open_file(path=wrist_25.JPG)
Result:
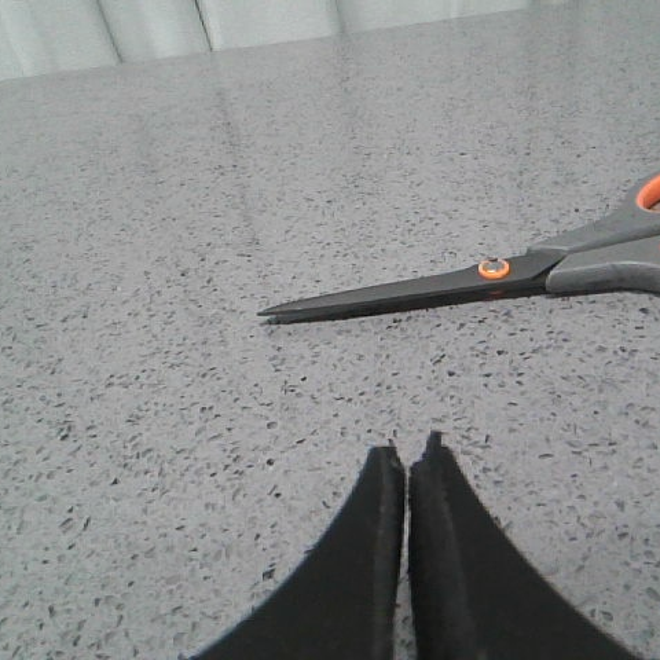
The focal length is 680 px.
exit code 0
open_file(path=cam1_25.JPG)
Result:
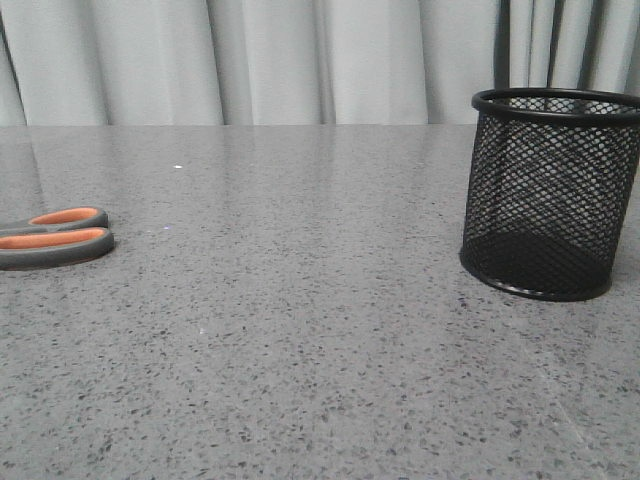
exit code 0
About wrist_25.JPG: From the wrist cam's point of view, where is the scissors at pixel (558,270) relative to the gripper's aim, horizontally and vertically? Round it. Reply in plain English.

The lateral and vertical move bringing the gripper in line with the scissors at pixel (558,270) is 2 inches right and 0 inches up.

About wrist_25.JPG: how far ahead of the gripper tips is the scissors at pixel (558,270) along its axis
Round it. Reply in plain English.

Looking down the gripper's axis, the fingertips are behind the scissors at pixel (558,270) by 5 inches.

